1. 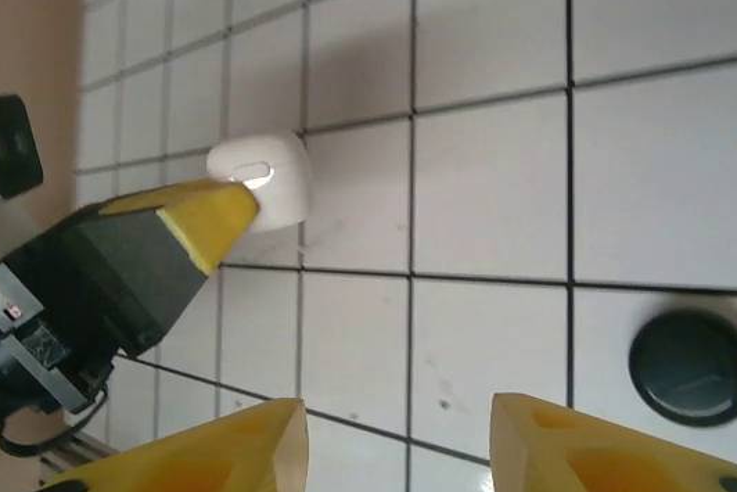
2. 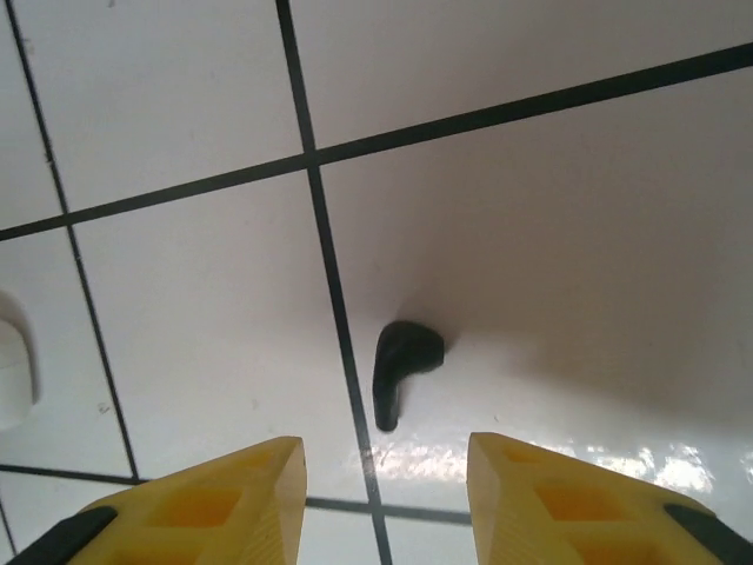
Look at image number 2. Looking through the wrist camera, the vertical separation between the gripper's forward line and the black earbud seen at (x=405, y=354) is 0.5 centimetres up.
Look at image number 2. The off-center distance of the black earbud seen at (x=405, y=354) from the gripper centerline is 0.5 centimetres to the right.
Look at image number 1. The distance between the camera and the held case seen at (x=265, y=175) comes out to 23.4 centimetres.
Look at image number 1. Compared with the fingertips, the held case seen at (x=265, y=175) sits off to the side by 5.4 centimetres to the left.
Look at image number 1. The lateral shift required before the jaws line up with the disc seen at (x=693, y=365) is 12.4 centimetres to the right.
